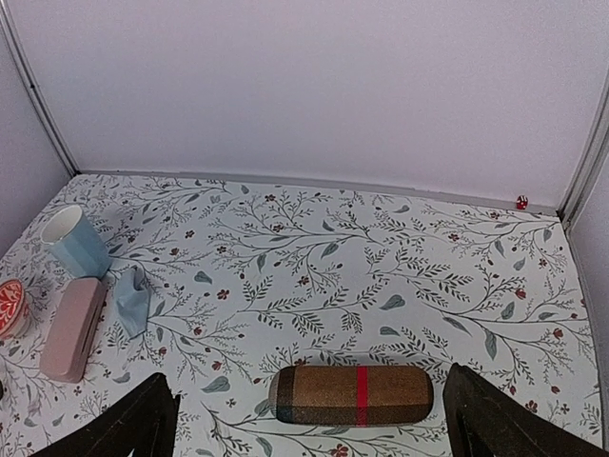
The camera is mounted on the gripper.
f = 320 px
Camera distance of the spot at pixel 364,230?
The spot at pixel 364,230 is at a depth of 46.3 cm.
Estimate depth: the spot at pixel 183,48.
The spot at pixel 183,48 has a depth from the camera of 45.2 cm.
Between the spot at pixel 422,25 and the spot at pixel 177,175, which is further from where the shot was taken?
Between the spot at pixel 177,175 and the spot at pixel 422,25, the object deeper in the scene is the spot at pixel 177,175.
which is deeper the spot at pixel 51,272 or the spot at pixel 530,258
Between the spot at pixel 51,272 and the spot at pixel 530,258, the greater distance from the camera belongs to the spot at pixel 51,272.
